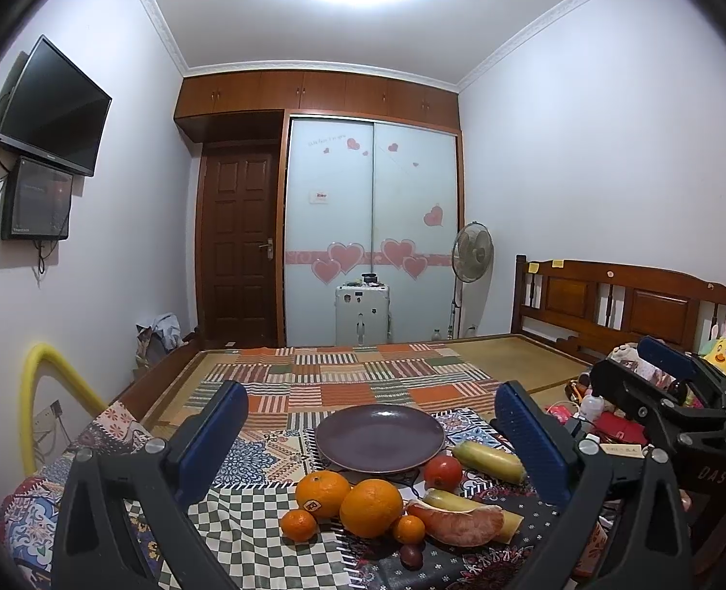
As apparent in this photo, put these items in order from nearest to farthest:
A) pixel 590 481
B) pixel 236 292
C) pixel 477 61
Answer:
pixel 590 481, pixel 477 61, pixel 236 292

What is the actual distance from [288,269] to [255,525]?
2.114 m

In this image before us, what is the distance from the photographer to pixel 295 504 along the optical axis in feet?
0.931

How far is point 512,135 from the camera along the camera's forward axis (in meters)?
1.687

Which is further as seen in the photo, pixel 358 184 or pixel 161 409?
pixel 358 184

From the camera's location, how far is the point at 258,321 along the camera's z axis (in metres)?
2.790

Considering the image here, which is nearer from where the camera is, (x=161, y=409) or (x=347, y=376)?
(x=161, y=409)

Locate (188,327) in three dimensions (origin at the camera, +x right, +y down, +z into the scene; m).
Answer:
(-1.755, 0.324, 2.606)

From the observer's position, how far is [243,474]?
330 mm

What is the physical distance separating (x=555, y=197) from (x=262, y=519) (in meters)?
1.872

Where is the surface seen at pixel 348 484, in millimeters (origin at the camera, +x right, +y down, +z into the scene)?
(-18, 209, 279)

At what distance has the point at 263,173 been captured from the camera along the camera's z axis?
264.1 cm

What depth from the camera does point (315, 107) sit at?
6.786 feet

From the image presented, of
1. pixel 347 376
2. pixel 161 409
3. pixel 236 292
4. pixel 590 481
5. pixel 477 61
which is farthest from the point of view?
pixel 236 292

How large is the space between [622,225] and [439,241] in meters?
1.589

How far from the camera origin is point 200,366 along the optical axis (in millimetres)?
1161

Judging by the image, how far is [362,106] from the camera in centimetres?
214.7

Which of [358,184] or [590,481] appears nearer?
[590,481]

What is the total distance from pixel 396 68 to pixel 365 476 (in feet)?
9.438

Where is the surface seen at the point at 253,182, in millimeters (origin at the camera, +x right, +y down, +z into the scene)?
(-1082, -1104, 2635)

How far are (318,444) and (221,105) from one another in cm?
260.4

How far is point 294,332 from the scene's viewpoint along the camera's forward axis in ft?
7.563

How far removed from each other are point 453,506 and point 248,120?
279.9cm
